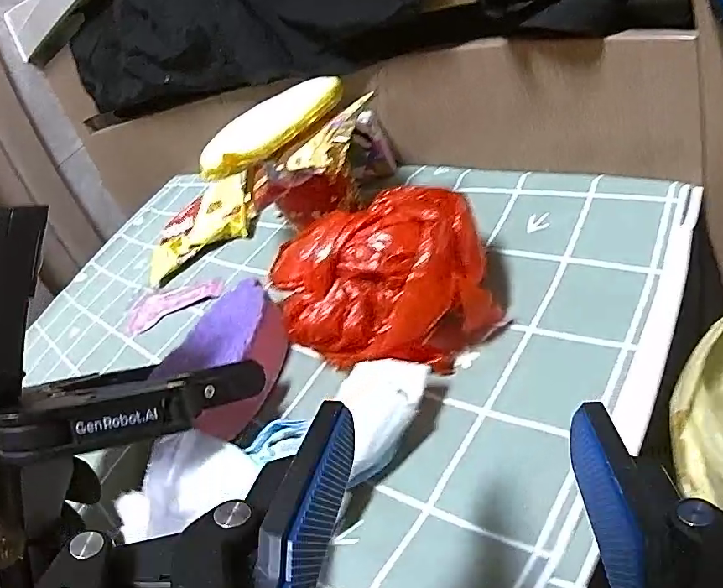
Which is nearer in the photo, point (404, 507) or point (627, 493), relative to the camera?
point (627, 493)

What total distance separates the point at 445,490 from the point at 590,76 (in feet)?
0.785

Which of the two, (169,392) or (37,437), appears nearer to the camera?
(37,437)

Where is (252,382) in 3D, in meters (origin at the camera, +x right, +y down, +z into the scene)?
(-0.055, 0.043, 0.249)

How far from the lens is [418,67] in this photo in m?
0.333

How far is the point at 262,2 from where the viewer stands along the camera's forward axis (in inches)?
13.81

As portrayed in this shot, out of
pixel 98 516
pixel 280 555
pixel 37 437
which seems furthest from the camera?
pixel 98 516

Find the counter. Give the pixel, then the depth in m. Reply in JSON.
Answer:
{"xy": [530, 383], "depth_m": 0.214}

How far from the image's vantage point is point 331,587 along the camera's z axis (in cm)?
18.1

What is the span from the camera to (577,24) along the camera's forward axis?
23.8 centimetres

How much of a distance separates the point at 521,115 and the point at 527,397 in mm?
193

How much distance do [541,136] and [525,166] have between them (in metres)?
0.028

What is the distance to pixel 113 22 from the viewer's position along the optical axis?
0.497 m

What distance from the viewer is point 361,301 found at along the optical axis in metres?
0.237

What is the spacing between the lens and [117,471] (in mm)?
281

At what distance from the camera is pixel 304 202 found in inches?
12.88

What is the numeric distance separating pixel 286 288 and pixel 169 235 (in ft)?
0.819

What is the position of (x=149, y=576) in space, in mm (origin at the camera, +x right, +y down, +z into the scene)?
(-37, 46, 72)
